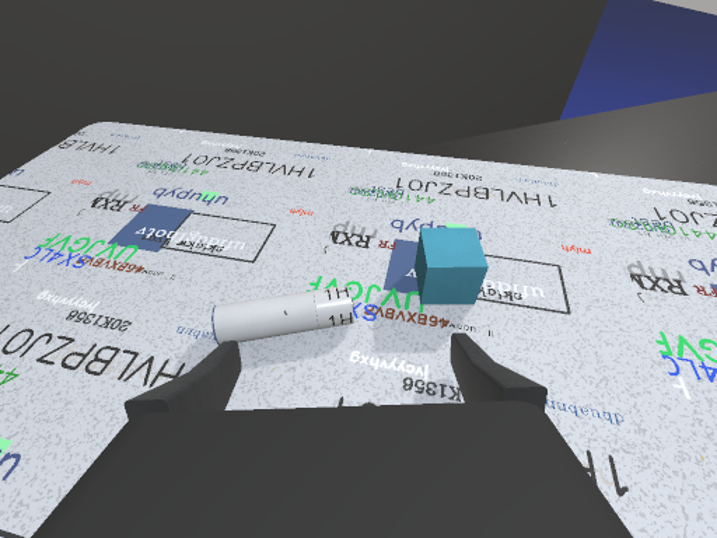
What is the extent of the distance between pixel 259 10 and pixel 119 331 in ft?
1.67

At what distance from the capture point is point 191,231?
0.25 meters

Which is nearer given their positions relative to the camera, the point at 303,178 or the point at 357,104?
the point at 303,178

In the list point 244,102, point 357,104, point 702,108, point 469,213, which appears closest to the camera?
point 469,213

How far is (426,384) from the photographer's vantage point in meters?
0.17

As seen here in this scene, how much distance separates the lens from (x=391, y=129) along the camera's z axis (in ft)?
2.33

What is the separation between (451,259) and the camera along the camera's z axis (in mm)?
189

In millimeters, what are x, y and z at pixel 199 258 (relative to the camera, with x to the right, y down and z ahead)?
(-104, -7, 236)

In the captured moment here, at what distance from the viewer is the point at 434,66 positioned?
2.138 feet

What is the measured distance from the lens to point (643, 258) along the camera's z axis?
23.3 cm

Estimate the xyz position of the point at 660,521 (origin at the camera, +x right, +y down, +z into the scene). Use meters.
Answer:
(0.114, 0.096, 0.136)

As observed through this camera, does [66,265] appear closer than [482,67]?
Yes

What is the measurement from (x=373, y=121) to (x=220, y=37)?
28.7 cm

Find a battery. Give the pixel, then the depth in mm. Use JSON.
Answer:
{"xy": [282, 314], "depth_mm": 181}

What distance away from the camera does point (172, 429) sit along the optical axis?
0.09 meters

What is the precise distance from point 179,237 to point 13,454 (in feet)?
0.46

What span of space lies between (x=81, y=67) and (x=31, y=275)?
0.42m

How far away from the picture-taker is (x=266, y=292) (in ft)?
0.71

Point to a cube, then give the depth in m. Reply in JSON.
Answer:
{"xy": [450, 265], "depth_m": 0.186}
